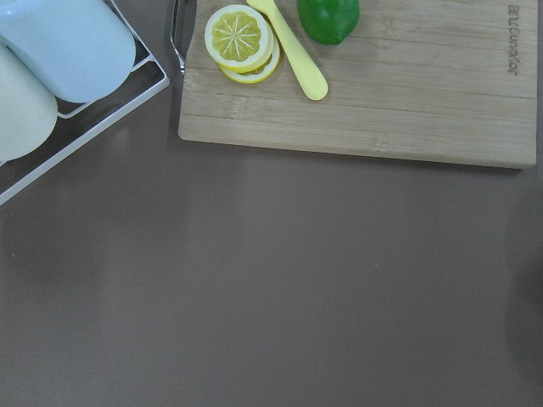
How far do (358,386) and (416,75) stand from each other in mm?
289

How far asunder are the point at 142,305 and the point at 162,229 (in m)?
0.071

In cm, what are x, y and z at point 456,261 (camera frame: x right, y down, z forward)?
(17.2, 5.2, 36.7)

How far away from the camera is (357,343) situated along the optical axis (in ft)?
1.175

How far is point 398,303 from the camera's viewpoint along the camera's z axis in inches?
14.26

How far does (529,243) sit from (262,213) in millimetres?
252

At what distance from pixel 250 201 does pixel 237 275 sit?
0.070 meters

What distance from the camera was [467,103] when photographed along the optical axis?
0.365 metres

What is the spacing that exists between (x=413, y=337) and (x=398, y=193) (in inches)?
5.20

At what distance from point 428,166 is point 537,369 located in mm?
210

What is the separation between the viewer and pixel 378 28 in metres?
0.371

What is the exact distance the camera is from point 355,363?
35.7 centimetres

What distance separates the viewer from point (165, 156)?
0.371 m

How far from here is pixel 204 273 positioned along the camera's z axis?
0.362 m

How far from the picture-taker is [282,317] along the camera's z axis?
1.179 feet

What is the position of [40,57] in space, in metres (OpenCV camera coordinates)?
(-0.146, -0.094, 0.247)

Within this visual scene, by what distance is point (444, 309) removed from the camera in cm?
36.2

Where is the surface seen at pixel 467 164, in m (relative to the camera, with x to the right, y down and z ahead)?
(0.185, -0.040, 0.373)
